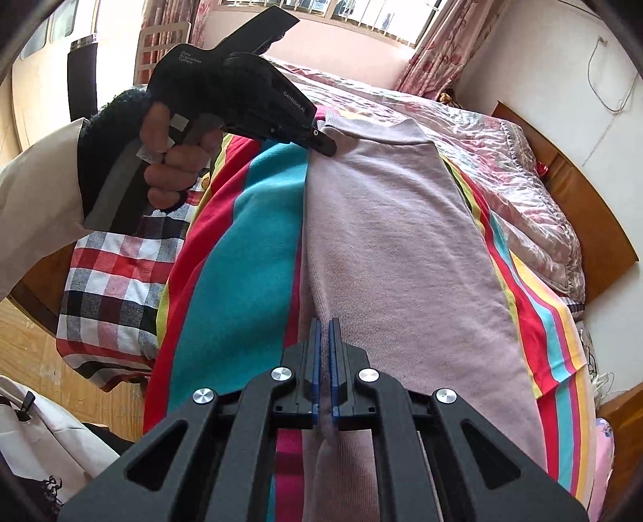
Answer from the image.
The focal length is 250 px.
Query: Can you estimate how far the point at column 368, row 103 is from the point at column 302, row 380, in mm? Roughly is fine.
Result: Approx. 1164 mm
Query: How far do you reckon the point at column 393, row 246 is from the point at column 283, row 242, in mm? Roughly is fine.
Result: Approx. 84 mm
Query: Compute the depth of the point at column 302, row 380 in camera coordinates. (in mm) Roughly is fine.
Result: Approx. 80 mm
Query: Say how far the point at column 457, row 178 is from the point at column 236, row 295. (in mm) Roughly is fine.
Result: Approx. 342 mm
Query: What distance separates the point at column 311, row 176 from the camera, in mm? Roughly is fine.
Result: Approx. 209 mm
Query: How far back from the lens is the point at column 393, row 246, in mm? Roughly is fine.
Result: Approx. 187 mm
